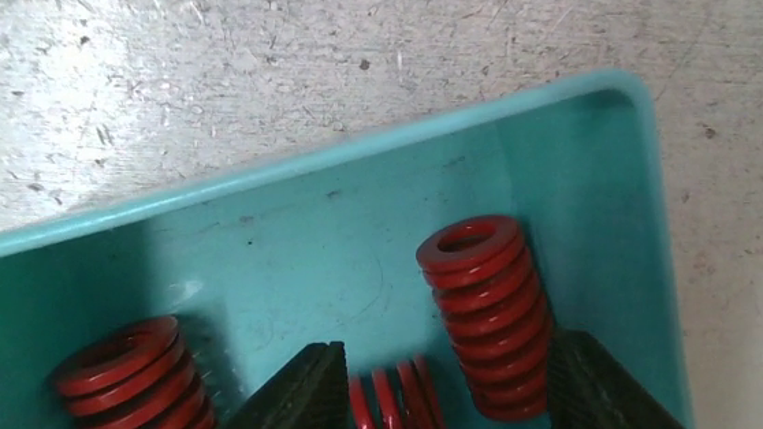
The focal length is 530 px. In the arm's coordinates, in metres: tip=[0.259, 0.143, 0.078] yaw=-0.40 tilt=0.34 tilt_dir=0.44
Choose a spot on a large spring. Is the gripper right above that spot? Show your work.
Large spring: pixel (479, 268)
Where the gripper would land: (392, 250)
Error right in the image ~ 0.017 m
Error up in the image ~ 0.004 m
Image right, in the arm's axes = (cos(yaw), sin(yaw)) = (cos(-0.40), sin(-0.40)) = (0.921, -0.389)
Image up, in the arm's axes = (-sin(yaw), cos(yaw)) = (0.389, 0.921)
Move = error right * image right + error up * image up = 0.017 * (0.921, -0.389) + 0.004 * (0.389, 0.921) = (0.017, -0.003) m
Goal = tip + move = (0.259, 0.143) + (0.017, -0.003) = (0.276, 0.140) m
Distance to move = sqrt(0.017**2 + (-0.003)**2) = 0.017 m
Lined up (within 0.02 m)? 0.017 < 0.02, so yes
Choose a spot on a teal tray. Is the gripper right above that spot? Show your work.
Teal tray: pixel (280, 257)
Where the gripper would land: (392, 250)
Error right in the image ~ -0.032 m
Error up in the image ~ 0.001 m
Image right, in the arm's axes = (cos(yaw), sin(yaw)) = (cos(-0.40), sin(-0.40)) = (0.921, -0.389)
Image up, in the arm's axes = (-sin(yaw), cos(yaw)) = (0.389, 0.921)
Move = error right * image right + error up * image up = -0.032 * (0.921, -0.389) + 0.001 * (0.389, 0.921) = (-0.029, 0.013) m
Goal = tip + move = (0.259, 0.143) + (-0.029, 0.013) = (0.230, 0.156) m
Distance to move = sqrt((-0.029)**2 + 0.013**2) = 0.032 m
Lined up (within 0.02 m)? 0.032 >= 0.02, so no
